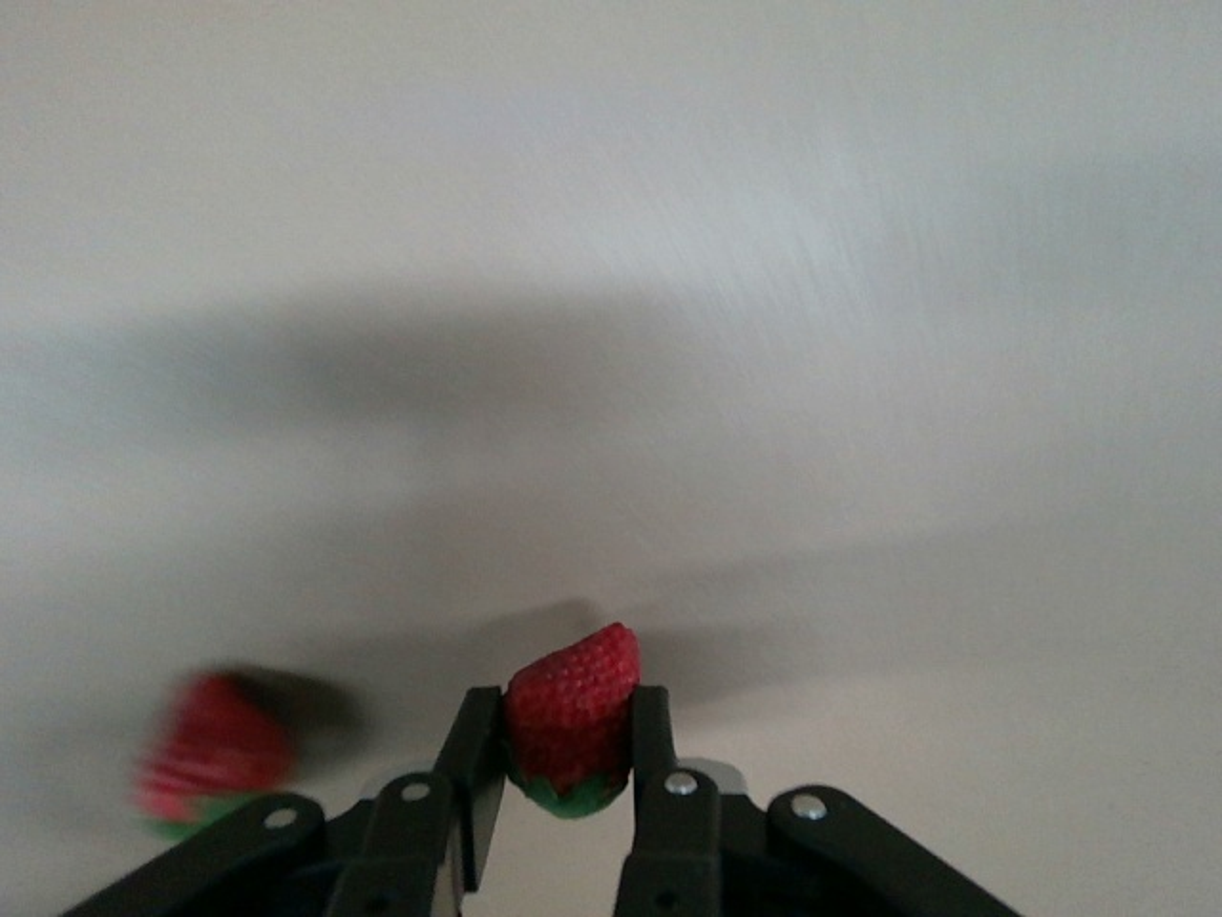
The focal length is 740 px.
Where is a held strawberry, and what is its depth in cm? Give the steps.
Location: (569, 717)
Edge pixels: (571, 646), (571, 818)
Apparent size = 818 - 646 = 172 px
Real size: about 3.5 cm
Distance from the camera = focal length * real size / apparent size = 740 * 3.5 / 172 = 15.1 cm
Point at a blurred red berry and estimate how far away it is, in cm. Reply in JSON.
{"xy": [216, 755], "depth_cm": 17.6}
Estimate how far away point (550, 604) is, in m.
0.191
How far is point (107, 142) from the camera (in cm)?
16.5
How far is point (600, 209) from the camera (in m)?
0.173
